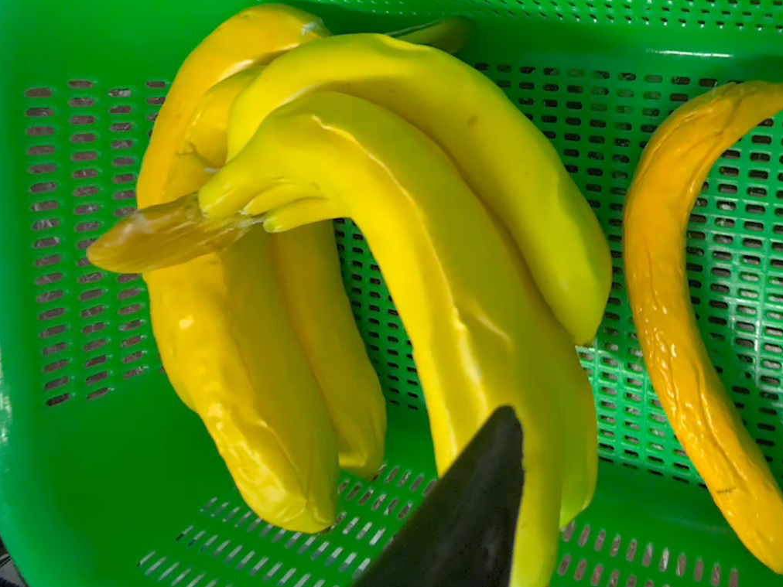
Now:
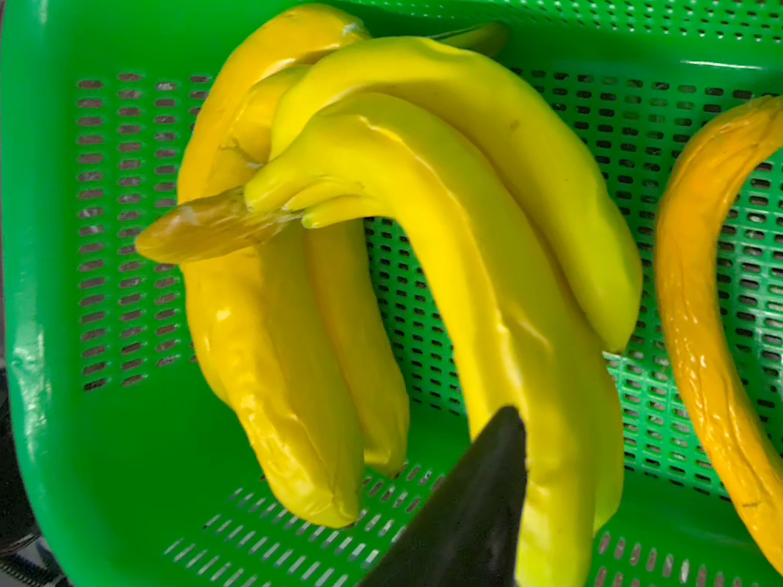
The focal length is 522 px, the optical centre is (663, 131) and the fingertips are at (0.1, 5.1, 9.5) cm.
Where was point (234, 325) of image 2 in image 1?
[198, 334]
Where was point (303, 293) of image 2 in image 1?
[271, 298]
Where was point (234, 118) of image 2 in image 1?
[191, 123]
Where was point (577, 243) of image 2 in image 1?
[540, 237]
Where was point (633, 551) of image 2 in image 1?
[613, 541]
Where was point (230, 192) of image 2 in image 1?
[185, 198]
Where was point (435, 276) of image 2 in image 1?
[392, 276]
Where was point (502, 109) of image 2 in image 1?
[460, 104]
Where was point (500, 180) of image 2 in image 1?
[461, 177]
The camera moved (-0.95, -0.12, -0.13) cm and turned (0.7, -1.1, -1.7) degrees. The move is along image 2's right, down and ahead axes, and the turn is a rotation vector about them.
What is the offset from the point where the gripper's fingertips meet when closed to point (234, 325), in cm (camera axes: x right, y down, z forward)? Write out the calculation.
Same point in image 1: (198, 334)
Lens distortion: small
Without the rotation = (198, 334) rotated by (-0.7, 1.1, 1.7) degrees = (208, 324)
Disparity in x = 208 - 234 = -26 px
Pixels from centre = 208 - 663 = -455 px
Depth = (focal length · move right - pixels from centre · move ahead) / disparity = (522 · (-0.95) - (-455) · (-0.13)) / (-26) = (-495.9 - 59.15) / (-26) = -555.05 / (-26) = 21.3 cm
Right of the camera ≈ -17.5 cm
Down from the camera ≈ 7.4 cm
From the fingertips = (right, down, depth) - fingertips = (-17.5, 7.4, 21.3) - (0.1, 5.1, 9.5) = (-17.6, 2.3, 11.8) cm
Is that point where the fingertips would close? no
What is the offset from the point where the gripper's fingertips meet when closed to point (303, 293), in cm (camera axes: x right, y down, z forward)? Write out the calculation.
Same point in image 1: (271, 298)
Lens distortion: small
Without the rotation = (271, 298) rotated by (-0.7, 1.1, 1.7) degrees = (280, 291)
Disparity in x = 280 - 303 = -23 px
Pixels from centre = 280 - 663 = -383 px
Depth = (focal length · move right - pixels from centre · move ahead) / disparity = (522 · (-0.95) - (-383) · (-0.13)) / (-23) = (-495.9 - 49.79) / (-23) = -545.69 / (-23) = 23.7 cm
Right of the camera ≈ -16.3 cm
Down from the camera ≈ 6.9 cm
From the fingertips = (right, down, depth) - fingertips = (-16.3, 6.9, 23.7) - (0.1, 5.1, 9.5) = (-16.4, 1.8, 14.2) cm
Is that point where the fingertips would close? no
